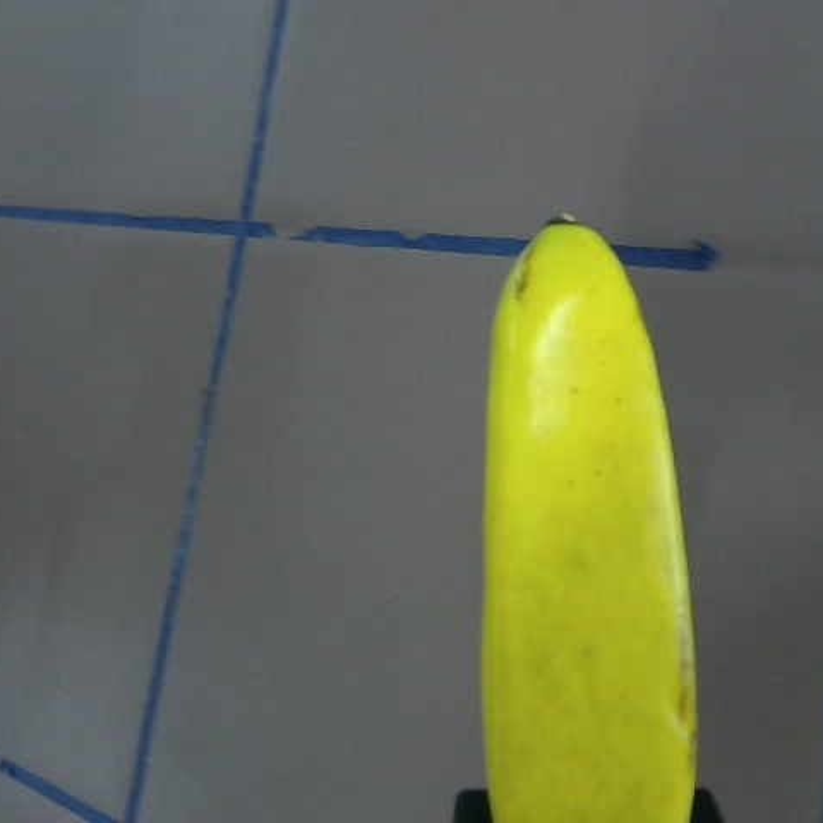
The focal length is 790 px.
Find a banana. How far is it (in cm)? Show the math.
Location: (587, 609)
Edges: (486, 520), (679, 520)
Size in pixels = 679 − 486 = 193 px
True size ≈ 3.4 cm
Distance from the camera = focal length × true size ÷ size in pixels = 790 × 3.4 ÷ 193 = 13.9 cm
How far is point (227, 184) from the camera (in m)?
0.531
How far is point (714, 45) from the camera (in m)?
0.401
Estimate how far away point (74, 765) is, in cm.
53.6
